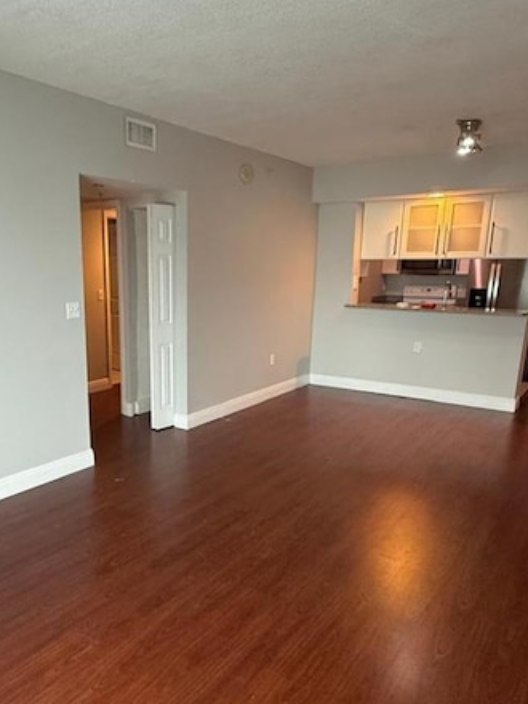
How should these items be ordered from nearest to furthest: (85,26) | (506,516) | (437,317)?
(85,26) < (506,516) < (437,317)

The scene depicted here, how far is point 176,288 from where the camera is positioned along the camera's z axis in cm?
474

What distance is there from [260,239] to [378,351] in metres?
1.99

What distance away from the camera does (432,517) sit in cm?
343

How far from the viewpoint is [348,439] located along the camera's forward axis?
4.86 meters

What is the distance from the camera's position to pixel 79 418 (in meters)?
3.79

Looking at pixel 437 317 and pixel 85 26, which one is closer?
pixel 85 26

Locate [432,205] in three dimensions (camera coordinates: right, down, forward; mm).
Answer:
(1666, -1463, 6235)

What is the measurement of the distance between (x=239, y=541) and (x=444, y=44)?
2737 mm

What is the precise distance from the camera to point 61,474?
367cm

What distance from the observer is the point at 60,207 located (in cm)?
347

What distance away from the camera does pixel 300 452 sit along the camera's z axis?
4459 millimetres

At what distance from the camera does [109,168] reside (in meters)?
3.84

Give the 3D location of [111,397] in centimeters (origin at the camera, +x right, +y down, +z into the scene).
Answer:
(-173, 53, 591)

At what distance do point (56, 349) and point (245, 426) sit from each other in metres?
2.06

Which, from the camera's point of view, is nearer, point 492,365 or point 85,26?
point 85,26

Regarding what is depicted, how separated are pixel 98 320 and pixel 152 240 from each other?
1.80 meters

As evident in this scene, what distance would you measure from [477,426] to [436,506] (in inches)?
81.3

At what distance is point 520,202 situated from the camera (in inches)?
229

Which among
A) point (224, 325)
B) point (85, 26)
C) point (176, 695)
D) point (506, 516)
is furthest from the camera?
point (224, 325)

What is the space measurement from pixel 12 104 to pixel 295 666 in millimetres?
3254

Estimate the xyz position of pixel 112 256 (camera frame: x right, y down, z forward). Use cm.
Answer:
(-173, -103, 607)

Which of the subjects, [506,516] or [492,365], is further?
[492,365]
